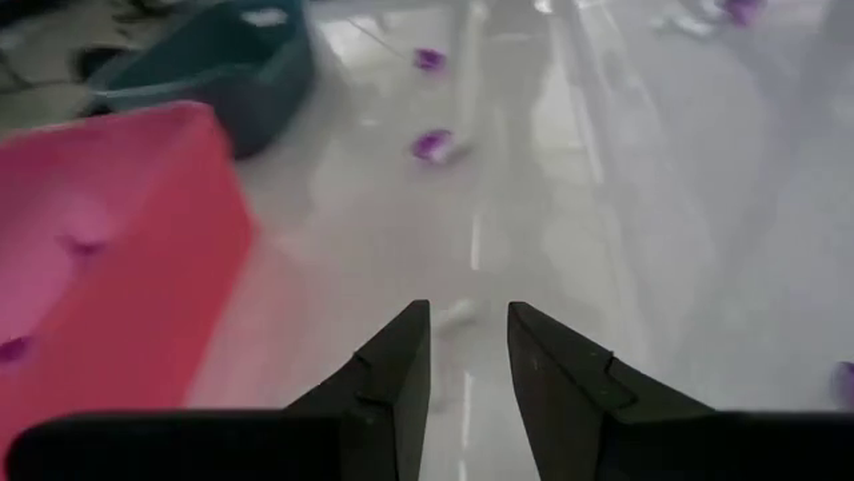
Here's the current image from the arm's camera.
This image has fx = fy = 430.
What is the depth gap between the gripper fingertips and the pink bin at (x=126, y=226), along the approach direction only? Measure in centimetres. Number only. 4.0
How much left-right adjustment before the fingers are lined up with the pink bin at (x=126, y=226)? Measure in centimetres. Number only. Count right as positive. -11.3
